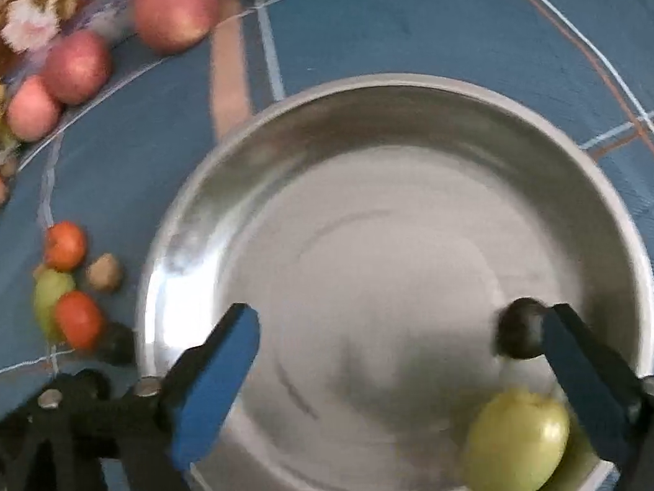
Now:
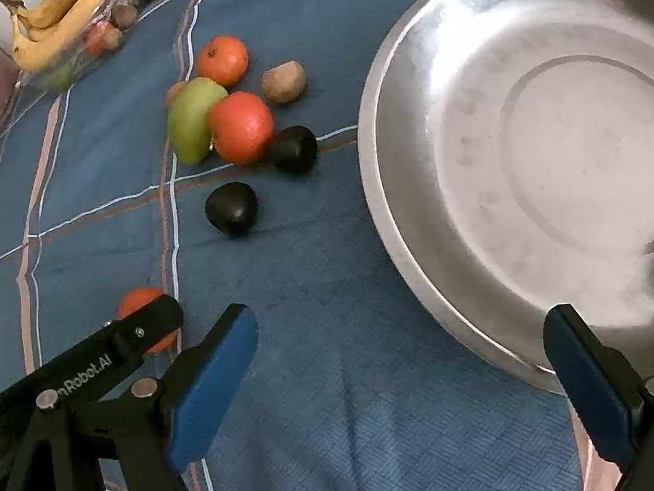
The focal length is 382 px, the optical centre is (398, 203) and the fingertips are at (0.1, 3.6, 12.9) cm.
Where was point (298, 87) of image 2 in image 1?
[115, 280]
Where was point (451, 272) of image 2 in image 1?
[223, 467]
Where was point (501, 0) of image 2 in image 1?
[268, 163]
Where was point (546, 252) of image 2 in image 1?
[315, 441]
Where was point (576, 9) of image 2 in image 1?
[356, 149]
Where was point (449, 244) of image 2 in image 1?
[221, 440]
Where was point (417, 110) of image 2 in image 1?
[191, 312]
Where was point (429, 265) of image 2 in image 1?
[203, 462]
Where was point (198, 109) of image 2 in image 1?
[50, 303]
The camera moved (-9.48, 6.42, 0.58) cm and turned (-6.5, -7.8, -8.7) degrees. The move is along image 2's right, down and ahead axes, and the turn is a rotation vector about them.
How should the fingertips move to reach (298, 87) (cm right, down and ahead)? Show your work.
Same point in image 1: (115, 280)
Lens distortion: too large to triangulate
Estimated depth ≈ 20.2 cm
Right of the camera ≈ -5.6 cm
Down from the camera ≈ -6.5 cm
From the fingertips = (right, down, depth) - fingertips = (-5.6, -6.5, 20.2) - (0.1, 3.6, 12.9) = (-5.7, -10.1, 7.3) cm
Is that point where the fingertips would close? no
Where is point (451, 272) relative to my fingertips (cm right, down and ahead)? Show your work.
Same point in image 1: (223, 467)
Lens distortion: too large to triangulate
Estimated depth ≈ 14.7 cm
Right of the camera = (x - centre x) * depth / focal length = (451 - 398) * 14.7 / 382 = 2.0 cm
Down from the camera = (y - centre y) * depth / focal length = (272 - 203) * 14.7 / 382 = 2.7 cm
From the fingertips = (right, down, depth) - fingertips = (2.0, 2.7, 14.7) - (0.1, 3.6, 12.9) = (1.9, -0.9, 1.8) cm
Is that point where the fingertips would close? no
